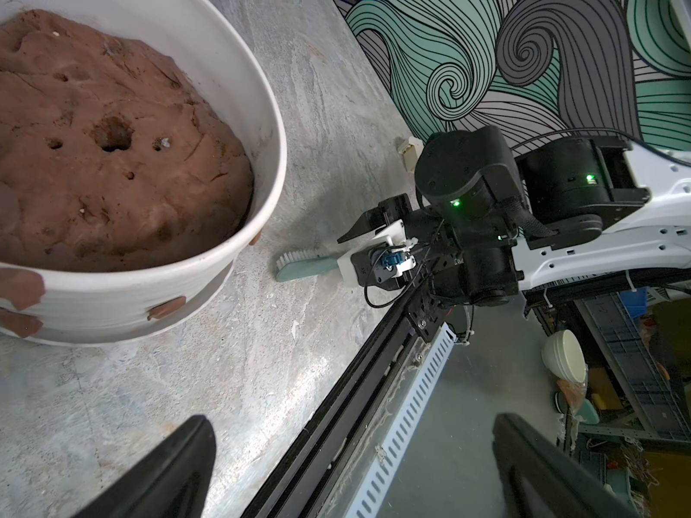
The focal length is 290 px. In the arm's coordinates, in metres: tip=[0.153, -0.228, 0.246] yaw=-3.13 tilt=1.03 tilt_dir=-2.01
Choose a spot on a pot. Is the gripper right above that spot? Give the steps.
Pot: at (124, 296)
Going straight down, the gripper lands at: (205, 408)
Offset right in the image ~ -0.073 m
Offset up in the image ~ 0.050 m
Image right, in the arm's axes = (cos(yaw), sin(yaw)) = (cos(-3.13), sin(-3.13)) = (-1.000, -0.012)
Image up, in the arm's axes = (-sin(yaw), cos(yaw)) = (0.012, -1.000)
Move = offset right * image right + offset up * image up = -0.073 * (-1.000, -0.012) + 0.050 * (0.012, -1.000) = (0.074, -0.049) m
Target = tip + move = (0.153, -0.228) + (0.074, -0.049) = (0.227, -0.277) m
Length of the move = sqrt(0.074**2 + (-0.049)**2) = 0.089 m
Lined up (within 0.02 m)? 0.089 >= 0.02, so no
